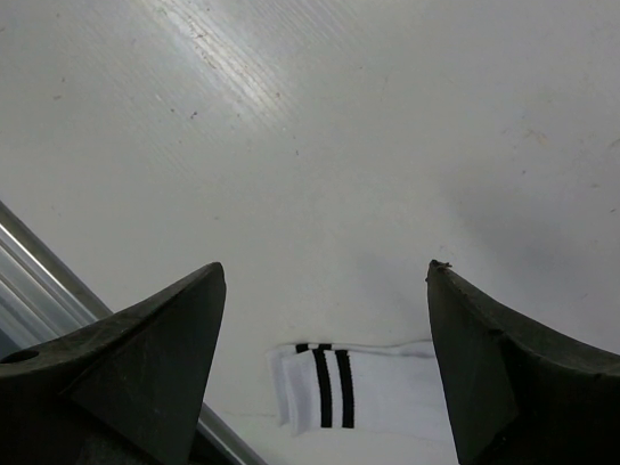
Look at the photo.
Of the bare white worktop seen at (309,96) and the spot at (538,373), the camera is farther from the bare white worktop seen at (309,96).
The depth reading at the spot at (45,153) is 0.354 m.
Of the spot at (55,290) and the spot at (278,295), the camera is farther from the spot at (55,290).
